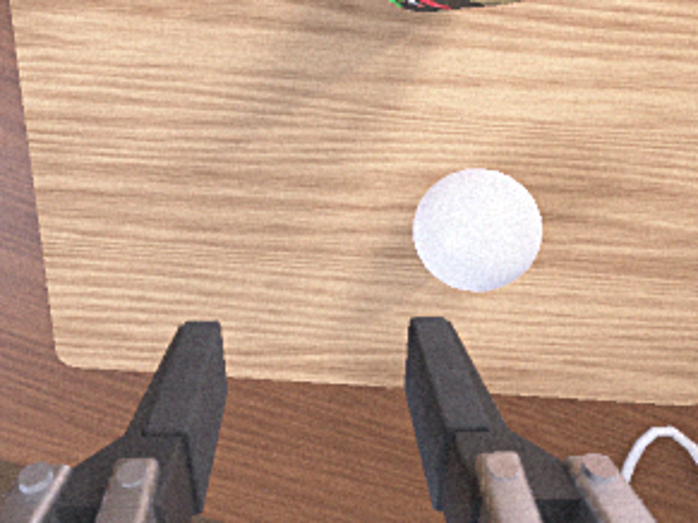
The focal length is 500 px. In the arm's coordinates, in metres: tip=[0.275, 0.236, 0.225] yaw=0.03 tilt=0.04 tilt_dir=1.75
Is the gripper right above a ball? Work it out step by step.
Ball: at (478, 229)
Where the gripper would land: (314, 161)
Offset right in the picture: about 0.079 m
Offset up in the picture: about -0.017 m
Picture right, in the arm's axes = (cos(yaw), sin(yaw)) = (cos(0.03), sin(0.03)) = (1.000, 0.030)
Picture up, in the arm's axes = (-sin(yaw), cos(yaw)) = (-0.030, 1.000)
Move = offset right * picture right + offset up * picture up = 0.079 * (1.000, 0.030) + (-0.017) * (-0.030, 1.000) = (0.080, -0.015) m
Goal = tip + move = (0.275, 0.236) + (0.080, -0.015) = (0.355, 0.221) m
Length of the move = sqrt(0.080^2 + (-0.015)^2) = 0.081 m
Lined up (within 0.02 m)? 0.081 >= 0.02, so no
